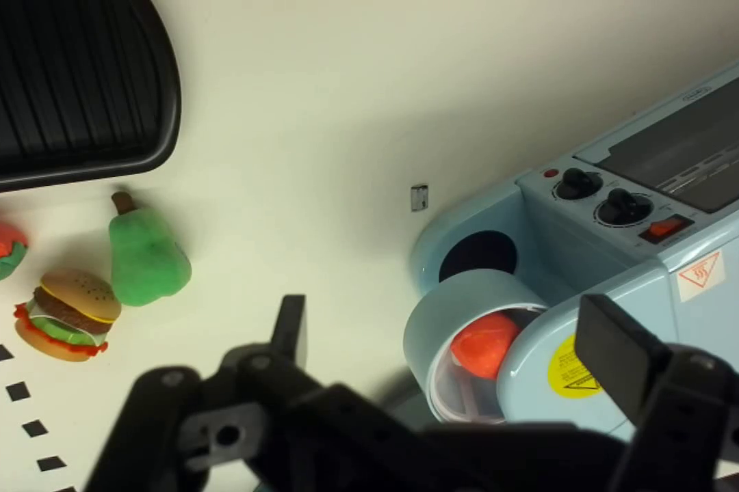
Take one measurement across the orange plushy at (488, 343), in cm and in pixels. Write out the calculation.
Real size ≈ 3.5 cm
Edges: (461, 330), (506, 353)
Size in pixels = √((506 - 461)² + (353 - 330)²) = 51 px
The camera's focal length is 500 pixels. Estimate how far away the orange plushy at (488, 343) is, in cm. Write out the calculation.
Distance from the camera = focal length × real size / size in pixels = 500 × 3.5 / 51 = 34.3 cm
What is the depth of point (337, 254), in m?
0.509
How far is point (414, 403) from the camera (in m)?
0.627
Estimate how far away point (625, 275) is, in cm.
33.9
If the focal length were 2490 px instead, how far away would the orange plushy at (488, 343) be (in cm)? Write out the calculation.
Distance from the camera = focal length × real size / size in pixels = 2490 × 3.5 / 51 = 170.9 cm
